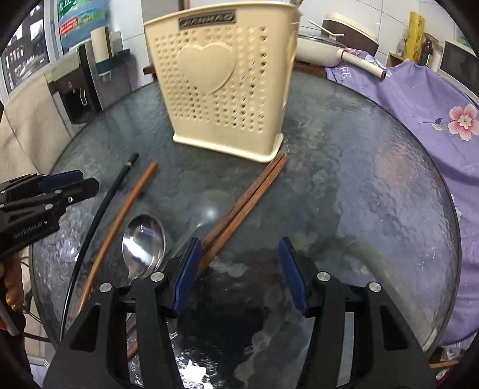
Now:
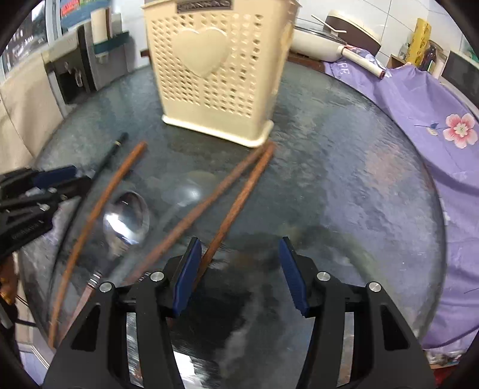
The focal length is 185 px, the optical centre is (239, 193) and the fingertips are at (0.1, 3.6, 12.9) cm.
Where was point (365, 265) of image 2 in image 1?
[383, 272]
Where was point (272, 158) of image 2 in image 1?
[285, 171]
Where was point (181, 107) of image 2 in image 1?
[190, 124]
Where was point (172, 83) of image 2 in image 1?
[180, 100]
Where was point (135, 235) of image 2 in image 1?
[152, 257]
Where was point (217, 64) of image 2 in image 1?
[224, 80]
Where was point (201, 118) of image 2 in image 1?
[211, 135]
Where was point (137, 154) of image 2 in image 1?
[149, 174]
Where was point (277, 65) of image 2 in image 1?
[284, 77]
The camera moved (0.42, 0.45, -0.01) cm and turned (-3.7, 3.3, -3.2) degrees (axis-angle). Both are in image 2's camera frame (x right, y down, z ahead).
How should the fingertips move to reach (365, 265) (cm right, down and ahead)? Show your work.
In image 1: (383, 272)
Lens distortion: too large to triangulate
Estimated depth ≈ 12.8 cm
Right of the camera ≈ 11.4 cm
Down from the camera ≈ 6.5 cm
From the fingertips = (right, down, depth) − fingertips = (11.4, 6.5, 12.8) − (0.1, 3.6, 12.9) = (11.3, 2.9, -0.1) cm
Would closing now pinch that exact spot? no
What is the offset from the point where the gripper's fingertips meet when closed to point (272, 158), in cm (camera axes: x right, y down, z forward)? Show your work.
In image 1: (285, 171)
Lens distortion: small
Without the rotation = (285, 171) rotated by (3.7, -3.3, 3.2) degrees = (276, 161)
Parallax in x = 276 − 272 = 4 px, too small to triangulate
Estimated depth ≈ 18.9 cm
Right of the camera ≈ 3.5 cm
Down from the camera ≈ -3.7 cm
From the fingertips = (right, down, depth) − fingertips = (3.5, -3.7, 18.9) − (0.1, 3.6, 12.9) = (3.4, -7.3, 6.0) cm
Would closing now pinch that exact spot? no
